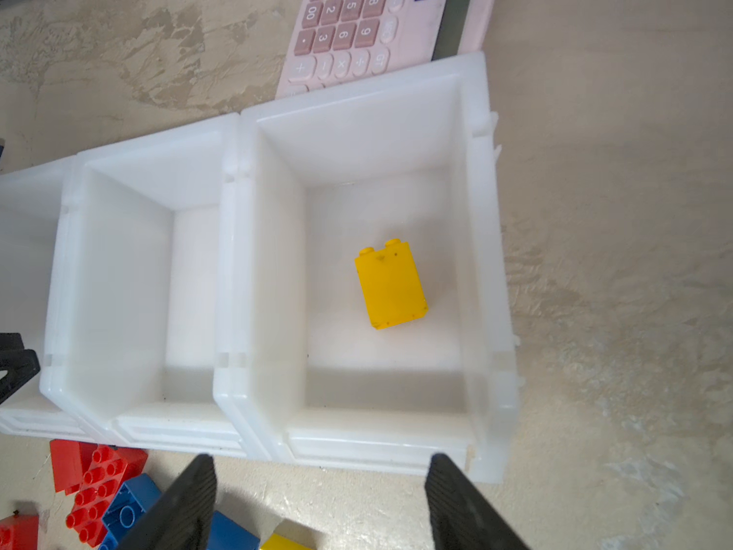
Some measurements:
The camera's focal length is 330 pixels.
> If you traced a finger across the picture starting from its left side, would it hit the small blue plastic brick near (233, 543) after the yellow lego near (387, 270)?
no
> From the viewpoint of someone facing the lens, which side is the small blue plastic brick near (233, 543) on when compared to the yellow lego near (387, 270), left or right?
right
